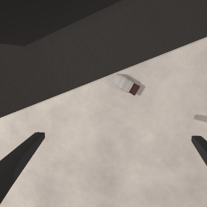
The camera's distance to the plug at pixel [126, 84] comes out to 25 cm.
In this image, the depth of pixel [68, 110] is roughly 29 cm.
The camera is separated from pixel [186, 129] by 26 cm.
